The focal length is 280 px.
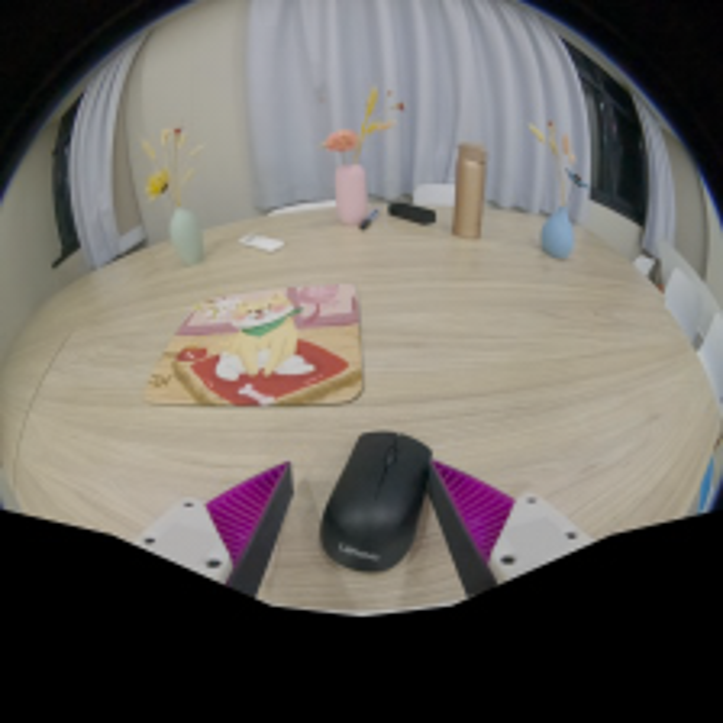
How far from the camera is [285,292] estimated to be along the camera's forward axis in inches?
15.29

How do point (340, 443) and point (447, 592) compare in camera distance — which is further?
point (340, 443)

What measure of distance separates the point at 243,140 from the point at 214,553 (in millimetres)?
1353

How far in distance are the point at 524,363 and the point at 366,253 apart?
0.331m

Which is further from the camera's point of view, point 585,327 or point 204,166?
point 204,166

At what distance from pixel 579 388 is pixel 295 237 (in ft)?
1.947

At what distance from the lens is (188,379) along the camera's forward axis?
274 millimetres

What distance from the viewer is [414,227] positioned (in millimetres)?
591

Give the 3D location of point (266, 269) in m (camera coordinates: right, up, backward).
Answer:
(-0.167, 0.159, -0.456)

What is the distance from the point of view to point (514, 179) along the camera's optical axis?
968 millimetres

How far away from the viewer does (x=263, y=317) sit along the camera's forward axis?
0.346 meters

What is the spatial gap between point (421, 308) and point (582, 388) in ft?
0.746

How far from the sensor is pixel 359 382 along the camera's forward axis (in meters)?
0.263

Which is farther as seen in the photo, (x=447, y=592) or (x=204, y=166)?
(x=204, y=166)

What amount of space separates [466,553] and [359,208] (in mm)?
645

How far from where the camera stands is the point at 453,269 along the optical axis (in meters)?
0.433

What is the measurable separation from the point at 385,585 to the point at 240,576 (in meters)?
0.120

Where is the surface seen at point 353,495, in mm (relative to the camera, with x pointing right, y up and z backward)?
(-5, -72, -140)

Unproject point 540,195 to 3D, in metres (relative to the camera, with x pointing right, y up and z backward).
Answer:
(0.872, 0.807, -0.982)

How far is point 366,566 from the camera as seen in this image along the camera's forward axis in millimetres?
126

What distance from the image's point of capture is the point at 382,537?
0.125 metres

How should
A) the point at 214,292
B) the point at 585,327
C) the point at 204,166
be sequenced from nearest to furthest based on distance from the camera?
the point at 585,327 < the point at 214,292 < the point at 204,166

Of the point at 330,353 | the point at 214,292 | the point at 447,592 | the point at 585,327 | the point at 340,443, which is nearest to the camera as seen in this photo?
the point at 447,592
